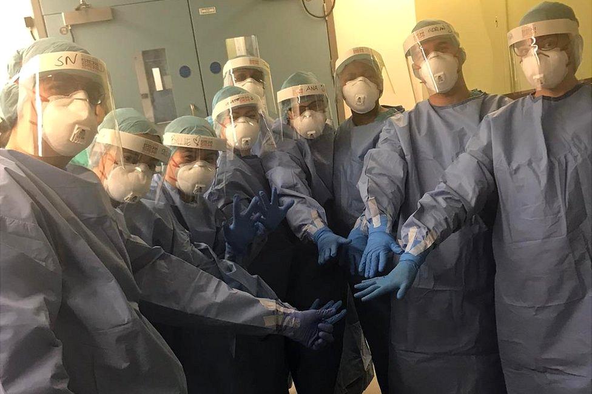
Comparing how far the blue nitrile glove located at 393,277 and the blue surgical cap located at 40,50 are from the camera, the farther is the blue nitrile glove.
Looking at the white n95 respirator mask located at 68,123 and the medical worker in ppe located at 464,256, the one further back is the medical worker in ppe.
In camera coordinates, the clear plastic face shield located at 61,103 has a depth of 1.5 metres.
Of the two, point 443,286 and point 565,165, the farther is point 443,286.
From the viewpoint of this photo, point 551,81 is 1.7 metres away.
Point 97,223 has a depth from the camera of 1.6 metres.
